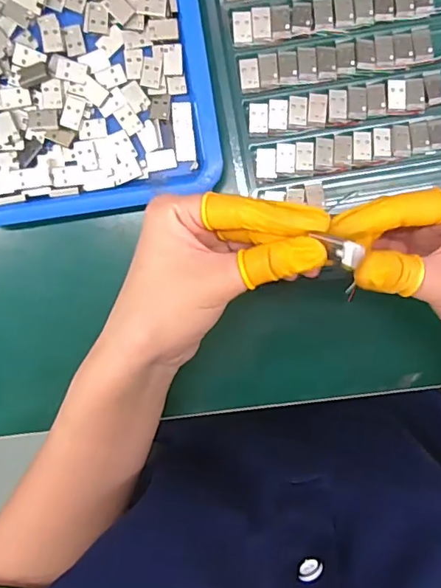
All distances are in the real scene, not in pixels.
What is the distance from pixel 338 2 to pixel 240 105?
88mm

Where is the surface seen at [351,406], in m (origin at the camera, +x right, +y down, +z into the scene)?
(0.091, 0.077, 0.333)

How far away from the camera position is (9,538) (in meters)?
0.325

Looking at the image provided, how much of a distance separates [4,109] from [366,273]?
0.811ft

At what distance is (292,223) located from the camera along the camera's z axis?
9.17 inches

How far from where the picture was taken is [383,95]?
0.305 m

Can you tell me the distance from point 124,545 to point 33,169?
223 millimetres

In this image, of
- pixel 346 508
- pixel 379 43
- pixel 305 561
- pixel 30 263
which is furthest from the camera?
pixel 30 263

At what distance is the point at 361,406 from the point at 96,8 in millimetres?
305

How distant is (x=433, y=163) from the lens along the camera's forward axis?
30.7 centimetres

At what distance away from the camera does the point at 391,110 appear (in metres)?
0.305

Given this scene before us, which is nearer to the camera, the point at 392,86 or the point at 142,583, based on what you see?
the point at 142,583

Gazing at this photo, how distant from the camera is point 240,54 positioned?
31.1 cm

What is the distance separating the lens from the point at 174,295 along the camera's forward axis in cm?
24.6

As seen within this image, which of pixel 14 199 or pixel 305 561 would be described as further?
pixel 14 199

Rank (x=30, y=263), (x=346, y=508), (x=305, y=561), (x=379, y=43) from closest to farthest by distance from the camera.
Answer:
(x=305, y=561)
(x=346, y=508)
(x=379, y=43)
(x=30, y=263)

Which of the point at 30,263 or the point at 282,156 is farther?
the point at 30,263

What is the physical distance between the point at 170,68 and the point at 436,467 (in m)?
0.290

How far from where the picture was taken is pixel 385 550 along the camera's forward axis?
21.1 cm

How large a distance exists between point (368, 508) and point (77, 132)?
0.899 feet

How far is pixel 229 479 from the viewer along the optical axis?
0.950 ft

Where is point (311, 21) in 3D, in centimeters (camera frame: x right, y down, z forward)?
(5.8, -17.0, 30.4)

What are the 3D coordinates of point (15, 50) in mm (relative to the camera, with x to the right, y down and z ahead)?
(-121, -148, 320)
